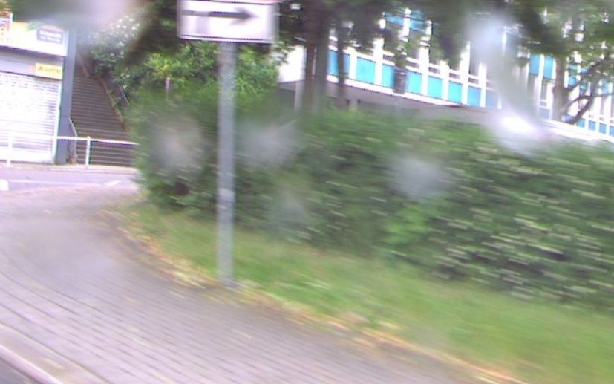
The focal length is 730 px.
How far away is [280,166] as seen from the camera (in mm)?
8439

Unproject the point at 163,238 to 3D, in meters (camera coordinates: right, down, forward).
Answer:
(-1.58, 0.51, 8.92)

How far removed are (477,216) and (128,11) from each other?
511 centimetres

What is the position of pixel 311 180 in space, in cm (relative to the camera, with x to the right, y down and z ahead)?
(7, -13, 816)

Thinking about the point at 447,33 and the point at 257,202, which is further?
the point at 257,202

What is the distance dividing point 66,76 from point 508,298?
23.6 metres

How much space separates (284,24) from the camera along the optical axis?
12494 mm

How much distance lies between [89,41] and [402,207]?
114ft

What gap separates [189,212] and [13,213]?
7.24 feet

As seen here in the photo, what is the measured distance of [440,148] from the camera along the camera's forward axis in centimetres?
672

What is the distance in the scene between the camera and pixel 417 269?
23.6 ft

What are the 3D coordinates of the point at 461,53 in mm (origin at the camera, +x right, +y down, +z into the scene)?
(2514, -2166, 11674)

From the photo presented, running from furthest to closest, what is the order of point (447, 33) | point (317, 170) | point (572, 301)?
point (317, 170), point (447, 33), point (572, 301)

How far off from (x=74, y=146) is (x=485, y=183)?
2333 centimetres

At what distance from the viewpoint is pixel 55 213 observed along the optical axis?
10.4 meters

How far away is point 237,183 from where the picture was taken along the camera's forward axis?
30.1 feet

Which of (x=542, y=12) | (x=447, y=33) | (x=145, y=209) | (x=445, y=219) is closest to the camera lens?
(x=445, y=219)

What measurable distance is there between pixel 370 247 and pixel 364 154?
93 centimetres

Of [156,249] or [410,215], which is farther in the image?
[156,249]

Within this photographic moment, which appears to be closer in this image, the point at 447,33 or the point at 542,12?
the point at 447,33

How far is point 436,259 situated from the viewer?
23.0 ft

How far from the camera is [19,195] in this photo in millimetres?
12603

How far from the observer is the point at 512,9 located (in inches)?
329
